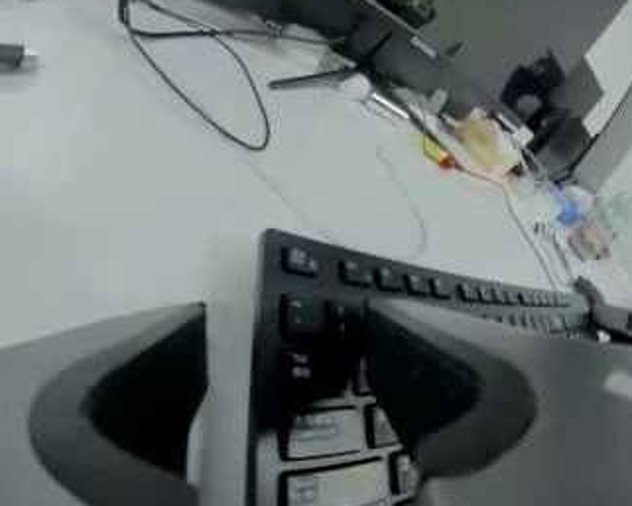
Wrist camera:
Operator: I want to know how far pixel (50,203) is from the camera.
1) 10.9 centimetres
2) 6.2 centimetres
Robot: 1
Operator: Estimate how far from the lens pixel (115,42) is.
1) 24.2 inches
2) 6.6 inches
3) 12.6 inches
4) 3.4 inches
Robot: 2
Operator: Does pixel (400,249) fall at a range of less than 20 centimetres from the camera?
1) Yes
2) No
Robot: 2
